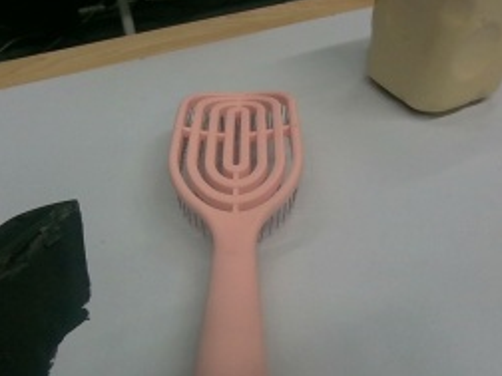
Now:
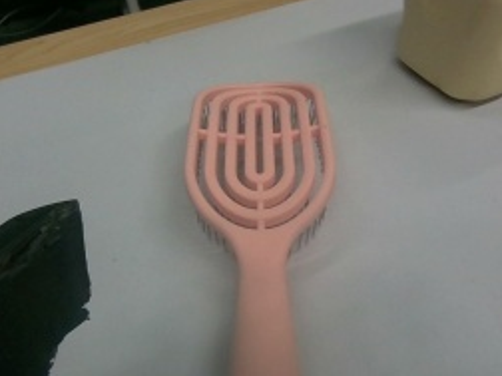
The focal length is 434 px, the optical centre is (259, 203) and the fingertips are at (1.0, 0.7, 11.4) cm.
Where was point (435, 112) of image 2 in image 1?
[400, 122]
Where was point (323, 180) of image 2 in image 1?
[293, 168]
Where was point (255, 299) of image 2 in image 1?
[226, 275]
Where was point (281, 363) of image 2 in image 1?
[247, 339]
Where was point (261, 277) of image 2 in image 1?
[233, 253]
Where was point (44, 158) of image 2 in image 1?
[42, 157]
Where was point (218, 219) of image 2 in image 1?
[197, 203]
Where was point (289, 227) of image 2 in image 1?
[261, 209]
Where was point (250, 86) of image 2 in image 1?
[231, 94]
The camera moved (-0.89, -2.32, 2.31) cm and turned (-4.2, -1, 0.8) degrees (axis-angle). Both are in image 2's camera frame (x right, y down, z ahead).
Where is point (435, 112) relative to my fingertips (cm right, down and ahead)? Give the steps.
Same point in image 1: (400, 122)
Lens distortion: small
Without the rotation = (400, 122) rotated by (4.2, 1, -0.8) degrees = (409, 86)
Parallax in x = 409 - 435 = -26 px
Pixels from centre = 409 - 259 = 150 px
Depth = (focal length × move right - pixels from centre × move ahead) / parallax = (434 × (-0.89) - 150 × 2.31) / (-26) = (-386.26 - 346.5) / (-26) = -732.76 / (-26) = 28.2 cm
Right of the camera = (x - centre x) × depth / focal length = (435 - 259) × 28.2 / 434 = 11.4 cm
Down from the camera = (y - centre y) × depth / focal length = (112 - 203) × 28.2 / 434 = -5.9 cm
From the fingertips = (right, down, depth) - fingertips = (11.4, -5.9, 28.2) - (1.0, 0.7, 11.4) = (10.4, -6.6, 16.8) cm
Would the fingertips close on that exact spot? no
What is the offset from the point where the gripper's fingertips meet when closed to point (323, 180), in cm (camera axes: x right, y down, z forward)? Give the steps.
Same point in image 1: (293, 168)
Lens distortion: small
Without the rotation = (293, 168) rotated by (4.2, 1, -0.8) degrees = (300, 135)
Parallax in y = 135 - 180 = -45 px
Pixels from centre = 135 - 203 = -68 px
Depth = (focal length × move down - pixels from centre × move ahead) / parallax = (434 × (-2.32) - (-68) × 2.31) / (-45) = (-1006.88 - (-157.08)) / (-45) = -849.8 / (-45) = 18.9 cm
Right of the camera = (x - centre x) × depth / focal length = (323 - 259) × 18.9 / 434 = 2.8 cm
Down from the camera = (y - centre y) × depth / focal length = (180 - 203) × 18.9 / 434 = -1.0 cm
From the fingertips = (right, down, depth) - fingertips = (2.8, -1.0, 18.9) - (1.0, 0.7, 11.4) = (1.8, -1.7, 7.5) cm
Would the fingertips close on that exact spot? no
